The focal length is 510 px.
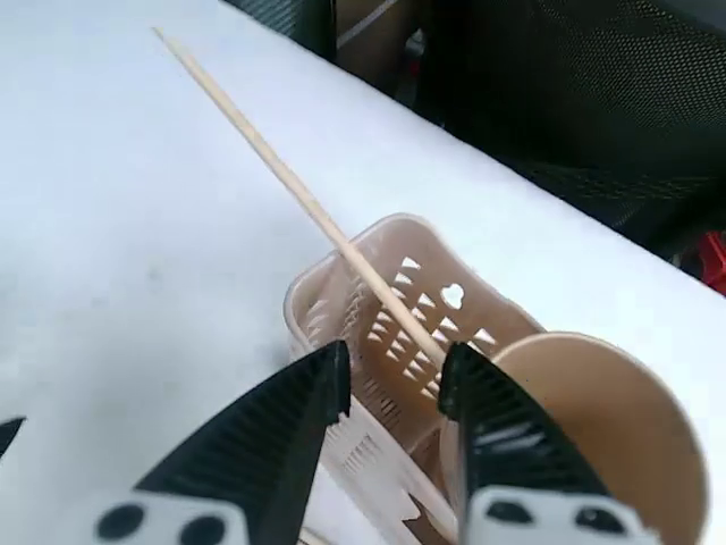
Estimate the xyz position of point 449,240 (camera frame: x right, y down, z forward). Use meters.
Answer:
(0.060, -0.026, 0.408)

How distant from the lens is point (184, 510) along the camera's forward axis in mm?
75

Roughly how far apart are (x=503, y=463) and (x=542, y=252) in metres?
0.350

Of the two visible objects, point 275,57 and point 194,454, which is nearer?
point 194,454

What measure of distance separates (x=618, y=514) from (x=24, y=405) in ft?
1.097

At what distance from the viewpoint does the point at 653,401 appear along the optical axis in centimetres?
18.1

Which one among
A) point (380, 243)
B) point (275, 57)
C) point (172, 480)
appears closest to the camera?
point (172, 480)

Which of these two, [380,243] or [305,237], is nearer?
[380,243]

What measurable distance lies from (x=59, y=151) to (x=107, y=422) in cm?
21.6

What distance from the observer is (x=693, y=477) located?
166mm

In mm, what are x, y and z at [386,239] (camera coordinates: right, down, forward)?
(5, -15, 225)

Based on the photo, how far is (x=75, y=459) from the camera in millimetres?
294

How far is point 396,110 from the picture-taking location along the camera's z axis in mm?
465

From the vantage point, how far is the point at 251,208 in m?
0.393

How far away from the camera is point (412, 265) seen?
0.812 ft

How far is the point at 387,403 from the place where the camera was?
13.08 inches

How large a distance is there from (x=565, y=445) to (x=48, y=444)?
0.307 metres

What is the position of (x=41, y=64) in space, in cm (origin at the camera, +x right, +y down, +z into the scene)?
(-27.9, -17.5, 42.8)

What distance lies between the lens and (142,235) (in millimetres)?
367

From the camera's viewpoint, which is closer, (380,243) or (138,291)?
(380,243)

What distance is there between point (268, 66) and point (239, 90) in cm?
4.0

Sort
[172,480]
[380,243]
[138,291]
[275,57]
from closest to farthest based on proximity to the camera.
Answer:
[172,480], [380,243], [138,291], [275,57]

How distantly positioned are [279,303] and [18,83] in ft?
0.949
